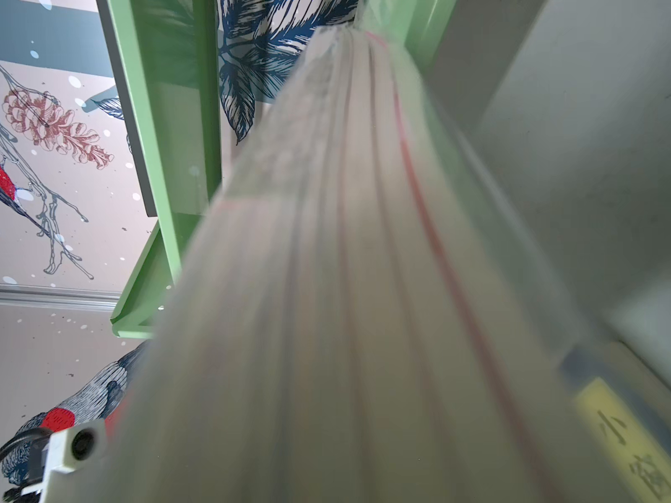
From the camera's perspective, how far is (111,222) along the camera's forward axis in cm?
63.0

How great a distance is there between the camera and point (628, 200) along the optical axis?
164mm

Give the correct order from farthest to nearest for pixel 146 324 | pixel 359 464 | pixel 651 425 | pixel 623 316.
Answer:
pixel 146 324, pixel 623 316, pixel 651 425, pixel 359 464

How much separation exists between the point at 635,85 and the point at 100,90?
67.0 centimetres

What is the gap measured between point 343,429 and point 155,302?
35.5cm

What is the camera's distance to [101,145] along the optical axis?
1.710 ft

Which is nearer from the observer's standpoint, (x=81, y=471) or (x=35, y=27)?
(x=81, y=471)

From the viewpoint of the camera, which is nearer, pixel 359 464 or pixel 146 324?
pixel 359 464

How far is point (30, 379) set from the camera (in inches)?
23.97

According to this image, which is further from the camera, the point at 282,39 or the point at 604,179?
the point at 282,39

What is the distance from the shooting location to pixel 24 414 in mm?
569

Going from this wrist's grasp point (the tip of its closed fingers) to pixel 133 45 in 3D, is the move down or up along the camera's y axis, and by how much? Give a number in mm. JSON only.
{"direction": "up", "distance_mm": 146}

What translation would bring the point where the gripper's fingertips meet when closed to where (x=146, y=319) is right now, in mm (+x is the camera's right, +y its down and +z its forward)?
(-221, 27, 234)

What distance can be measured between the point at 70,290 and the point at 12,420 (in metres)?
0.30

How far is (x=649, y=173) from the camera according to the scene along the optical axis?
0.510ft

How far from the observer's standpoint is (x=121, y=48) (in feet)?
0.44

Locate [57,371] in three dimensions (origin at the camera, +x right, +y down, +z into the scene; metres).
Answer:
(-0.655, 0.264, 0.632)

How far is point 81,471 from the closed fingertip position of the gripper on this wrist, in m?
0.27

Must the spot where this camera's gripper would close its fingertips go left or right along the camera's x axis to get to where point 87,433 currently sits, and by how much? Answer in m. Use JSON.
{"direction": "left", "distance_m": 0.210}

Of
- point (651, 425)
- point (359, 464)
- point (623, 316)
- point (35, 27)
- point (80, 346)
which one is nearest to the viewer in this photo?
point (359, 464)

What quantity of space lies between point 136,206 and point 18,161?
8.38 inches

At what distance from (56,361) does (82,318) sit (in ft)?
0.37

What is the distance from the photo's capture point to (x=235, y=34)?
0.44m

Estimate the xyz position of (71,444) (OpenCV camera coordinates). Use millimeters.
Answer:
(-219, 150, 225)

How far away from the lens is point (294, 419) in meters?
0.09

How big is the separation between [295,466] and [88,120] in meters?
0.67

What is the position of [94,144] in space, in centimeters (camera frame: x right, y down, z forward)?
(-46.8, -19.5, 52.0)
